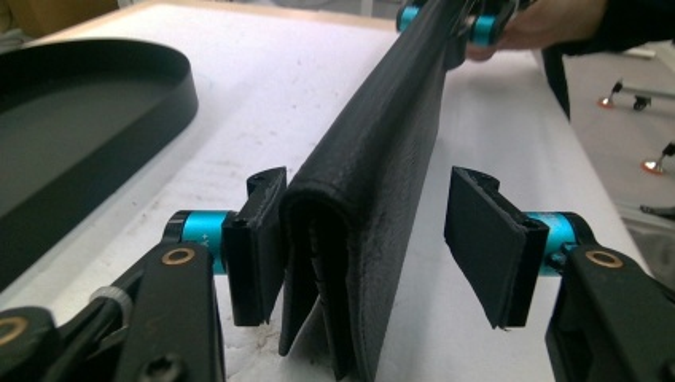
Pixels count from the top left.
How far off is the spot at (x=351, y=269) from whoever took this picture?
0.078 metres
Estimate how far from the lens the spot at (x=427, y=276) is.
0.166 metres
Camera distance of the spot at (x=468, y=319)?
0.150 metres
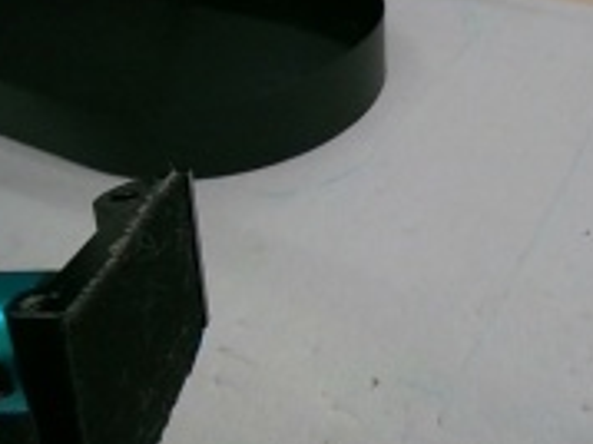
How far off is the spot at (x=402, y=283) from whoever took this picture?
0.218 metres
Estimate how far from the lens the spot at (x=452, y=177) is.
0.257 metres
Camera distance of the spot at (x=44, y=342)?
0.075 metres
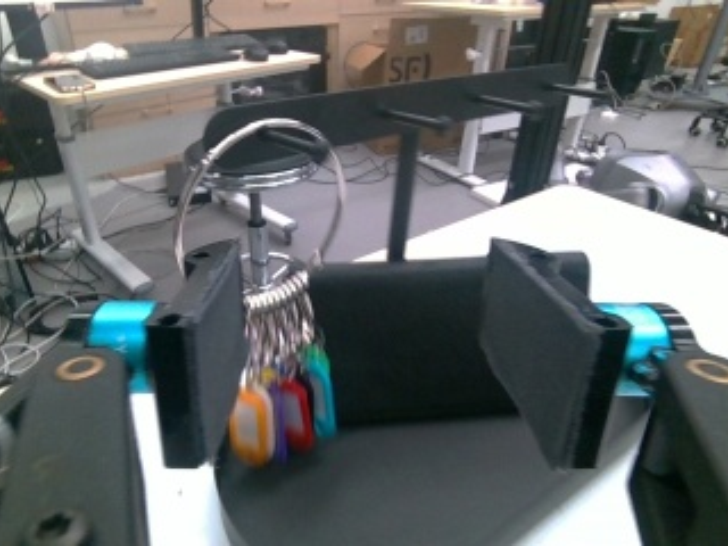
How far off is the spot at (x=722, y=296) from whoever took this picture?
0.457 metres
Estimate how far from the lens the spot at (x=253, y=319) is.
0.240 metres
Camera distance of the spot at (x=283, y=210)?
2.034 metres
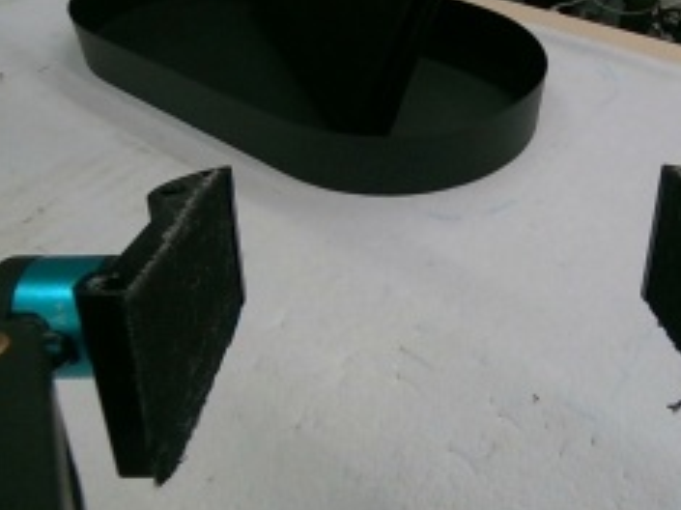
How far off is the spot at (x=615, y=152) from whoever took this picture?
0.287 metres
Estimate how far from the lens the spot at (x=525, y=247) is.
0.243 metres
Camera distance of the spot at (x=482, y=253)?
0.241 metres
